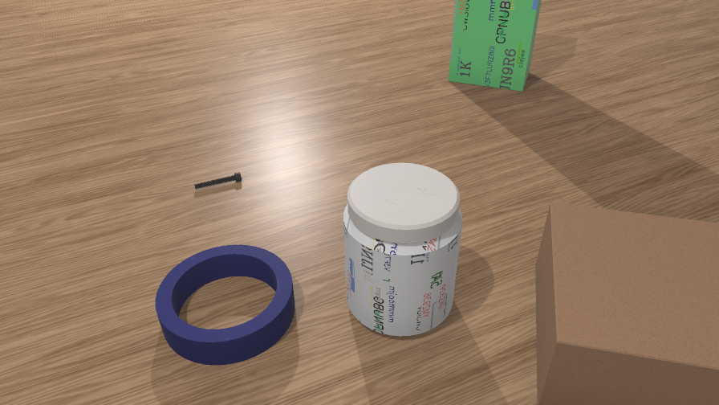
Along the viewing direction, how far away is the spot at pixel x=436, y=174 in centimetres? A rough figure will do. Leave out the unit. 39
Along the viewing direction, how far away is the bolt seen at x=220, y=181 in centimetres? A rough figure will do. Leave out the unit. 56
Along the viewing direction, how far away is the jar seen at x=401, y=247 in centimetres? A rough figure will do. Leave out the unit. 36
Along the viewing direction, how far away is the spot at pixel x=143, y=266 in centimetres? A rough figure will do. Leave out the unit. 47
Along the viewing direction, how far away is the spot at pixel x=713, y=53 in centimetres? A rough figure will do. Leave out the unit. 81
